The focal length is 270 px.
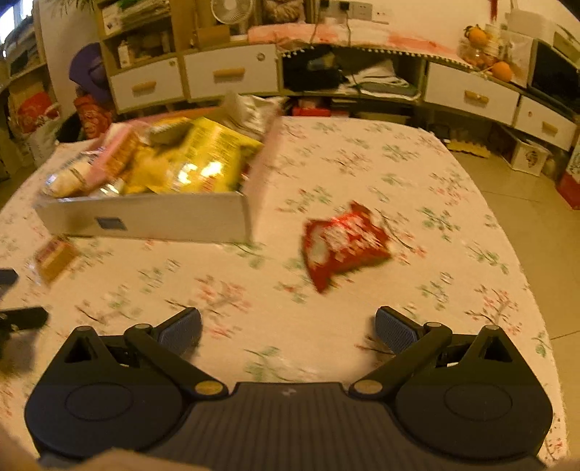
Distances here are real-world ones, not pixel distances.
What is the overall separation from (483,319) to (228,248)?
19.0 centimetres

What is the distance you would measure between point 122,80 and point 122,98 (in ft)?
0.295

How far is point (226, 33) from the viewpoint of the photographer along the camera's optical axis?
0.757m

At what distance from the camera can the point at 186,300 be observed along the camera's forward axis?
0.165m

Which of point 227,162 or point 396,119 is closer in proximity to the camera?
point 227,162

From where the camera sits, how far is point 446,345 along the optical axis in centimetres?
7.4

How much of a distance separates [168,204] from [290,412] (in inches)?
6.43

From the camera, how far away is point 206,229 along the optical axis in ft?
0.619

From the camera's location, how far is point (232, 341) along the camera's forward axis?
5.75 inches

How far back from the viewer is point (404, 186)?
24.7 centimetres

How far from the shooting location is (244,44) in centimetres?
76.0

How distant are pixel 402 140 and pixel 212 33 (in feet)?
2.899

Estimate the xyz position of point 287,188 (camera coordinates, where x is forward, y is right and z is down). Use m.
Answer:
(0.246, 0.000, -0.054)

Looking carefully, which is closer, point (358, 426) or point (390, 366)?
point (358, 426)

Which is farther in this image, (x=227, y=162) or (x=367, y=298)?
(x=227, y=162)

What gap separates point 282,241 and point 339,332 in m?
0.082

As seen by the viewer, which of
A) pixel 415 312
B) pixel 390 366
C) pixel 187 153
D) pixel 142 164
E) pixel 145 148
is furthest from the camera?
pixel 145 148

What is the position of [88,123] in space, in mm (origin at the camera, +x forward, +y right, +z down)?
(1009, -1036, -642)

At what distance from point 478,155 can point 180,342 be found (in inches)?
52.69

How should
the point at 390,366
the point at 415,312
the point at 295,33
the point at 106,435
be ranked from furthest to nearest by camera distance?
the point at 295,33
the point at 415,312
the point at 390,366
the point at 106,435

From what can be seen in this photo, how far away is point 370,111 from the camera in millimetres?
930

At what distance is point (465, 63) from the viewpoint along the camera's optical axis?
67.0 cm

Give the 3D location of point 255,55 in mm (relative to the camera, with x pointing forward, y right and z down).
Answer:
(788, -115, -688)
